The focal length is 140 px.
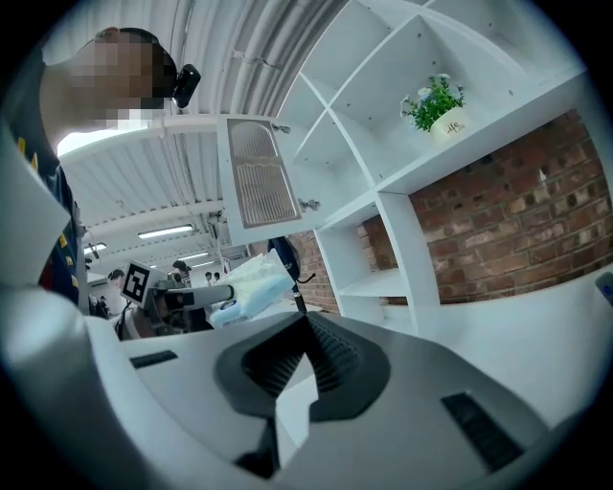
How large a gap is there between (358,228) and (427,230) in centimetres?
33.8

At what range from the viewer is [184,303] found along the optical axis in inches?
6.75

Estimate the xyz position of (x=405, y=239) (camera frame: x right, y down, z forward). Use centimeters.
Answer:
(25.2, -0.3, 32.7)

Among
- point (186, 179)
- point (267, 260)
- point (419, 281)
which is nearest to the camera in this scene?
point (267, 260)

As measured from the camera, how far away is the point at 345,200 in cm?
68.3

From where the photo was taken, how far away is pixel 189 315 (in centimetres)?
19.2

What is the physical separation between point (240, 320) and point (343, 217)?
368 mm

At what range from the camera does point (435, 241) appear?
0.445m

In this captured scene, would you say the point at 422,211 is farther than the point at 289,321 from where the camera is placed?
Yes

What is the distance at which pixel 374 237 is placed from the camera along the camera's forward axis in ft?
2.221

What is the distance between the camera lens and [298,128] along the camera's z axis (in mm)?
688

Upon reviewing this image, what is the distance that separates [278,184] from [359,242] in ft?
1.429

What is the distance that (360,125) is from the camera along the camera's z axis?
0.422 meters

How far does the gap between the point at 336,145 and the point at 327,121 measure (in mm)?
154

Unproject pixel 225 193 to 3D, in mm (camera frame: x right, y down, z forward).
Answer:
(-269, -157, 433)

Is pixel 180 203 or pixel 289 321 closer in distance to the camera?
pixel 289 321

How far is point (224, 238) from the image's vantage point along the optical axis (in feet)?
13.413
